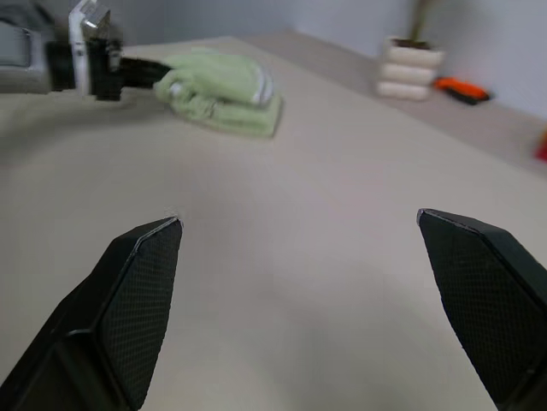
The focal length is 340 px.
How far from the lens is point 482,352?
0.072m

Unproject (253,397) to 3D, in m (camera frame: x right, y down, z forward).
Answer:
(-0.010, 0.106, 0.183)

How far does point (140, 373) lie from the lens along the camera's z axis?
0.225 ft

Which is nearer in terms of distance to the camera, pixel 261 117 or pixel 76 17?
pixel 76 17

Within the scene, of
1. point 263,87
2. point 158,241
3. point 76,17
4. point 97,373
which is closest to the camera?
point 97,373

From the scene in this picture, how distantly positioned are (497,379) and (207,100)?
1.353 feet

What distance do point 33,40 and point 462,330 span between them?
1.377ft

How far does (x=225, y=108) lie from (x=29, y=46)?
20.9 centimetres

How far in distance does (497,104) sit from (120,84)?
58.9cm

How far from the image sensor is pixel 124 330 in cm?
6.3

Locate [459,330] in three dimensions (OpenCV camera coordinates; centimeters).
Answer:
(4.5, 3.1, 8.1)

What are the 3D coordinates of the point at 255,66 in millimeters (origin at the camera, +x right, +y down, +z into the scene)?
(-20, -180, 439)

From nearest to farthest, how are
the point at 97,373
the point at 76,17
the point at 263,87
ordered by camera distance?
1. the point at 97,373
2. the point at 76,17
3. the point at 263,87

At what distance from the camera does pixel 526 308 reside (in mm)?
60

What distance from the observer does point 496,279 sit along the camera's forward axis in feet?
0.222

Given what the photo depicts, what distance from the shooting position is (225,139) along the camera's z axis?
40.4 centimetres

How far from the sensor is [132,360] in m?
0.065

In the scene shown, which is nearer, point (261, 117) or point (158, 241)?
point (158, 241)

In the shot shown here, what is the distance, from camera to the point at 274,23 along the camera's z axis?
35.29 inches

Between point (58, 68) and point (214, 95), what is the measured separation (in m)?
0.168

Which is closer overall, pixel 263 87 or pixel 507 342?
pixel 507 342

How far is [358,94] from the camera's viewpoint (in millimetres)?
556

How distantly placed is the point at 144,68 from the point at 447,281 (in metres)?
0.401
